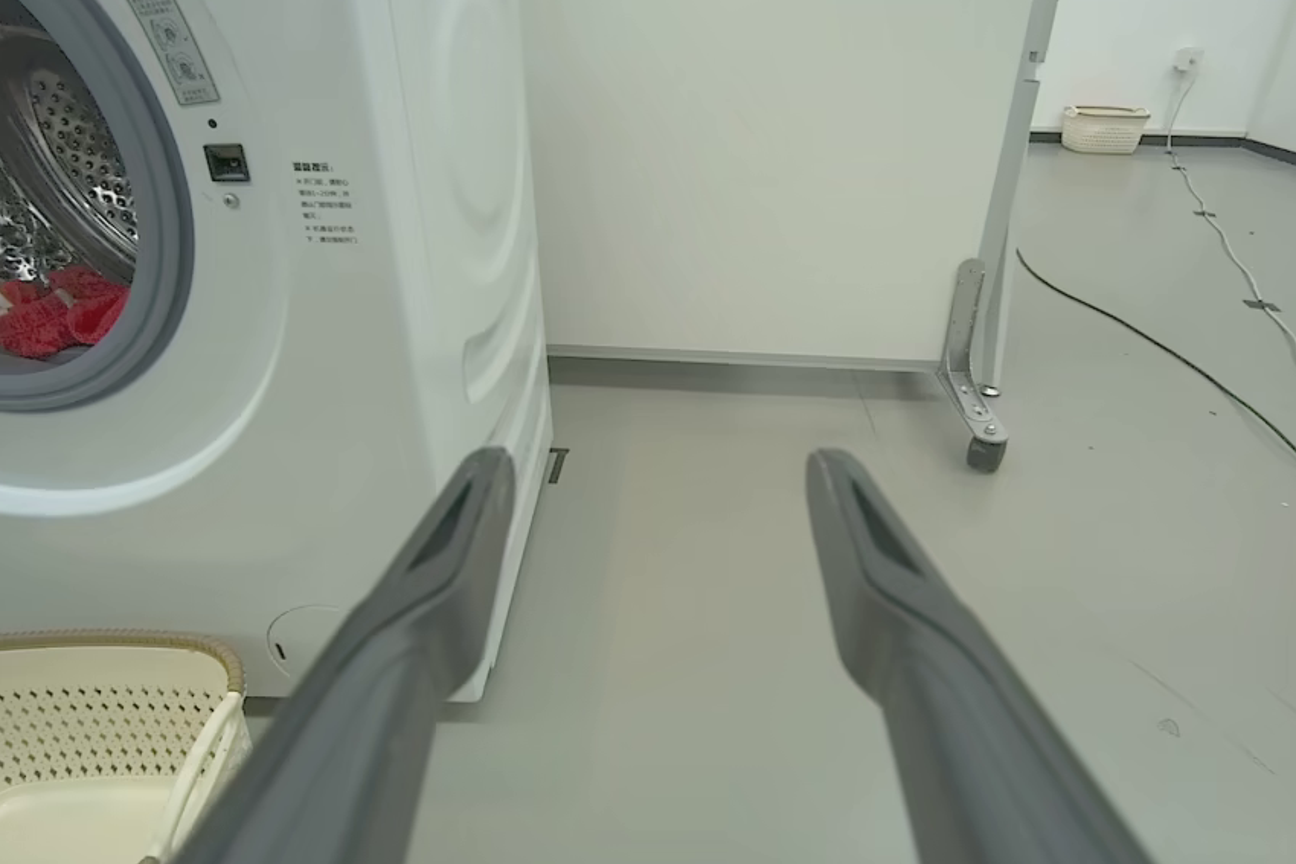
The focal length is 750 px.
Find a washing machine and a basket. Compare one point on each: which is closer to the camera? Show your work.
Washing machine: pixel (3, 310), depth ≈ 54.5 cm
Basket: pixel (1101, 127), depth ≈ 284.9 cm
Comparison: 54.5 < 284.9
Answer: washing machine
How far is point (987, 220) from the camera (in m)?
0.98
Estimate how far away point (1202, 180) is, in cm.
245.2
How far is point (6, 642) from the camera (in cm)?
53.5
